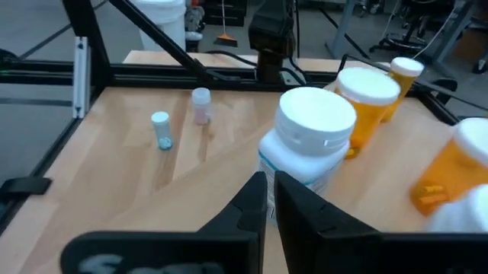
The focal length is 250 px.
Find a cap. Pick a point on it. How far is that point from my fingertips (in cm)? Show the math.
Where the fingertips would meet: pixel (268, 180), depth ~ 10.9 cm
Cap: pixel (367, 86), depth ~ 17.9 cm
Forward = object depth - fingertip depth = 17.9 - 10.9 = 7.0 cm
Right of the fingertips ~ 7.9 cm
Down from the fingertips ~ -5.7 cm
Total distance = sqrt(forward**2 + right**2 + down**2) = sqrt(7.0**2 + 7.9**2 + (-5.7)**2) = 12.0 cm
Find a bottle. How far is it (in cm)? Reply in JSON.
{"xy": [303, 145], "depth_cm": 12.0}
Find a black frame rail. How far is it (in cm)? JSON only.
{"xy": [187, 76], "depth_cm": 55.1}
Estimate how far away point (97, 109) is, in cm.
47.1
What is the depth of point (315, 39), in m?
3.086
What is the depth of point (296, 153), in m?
0.125
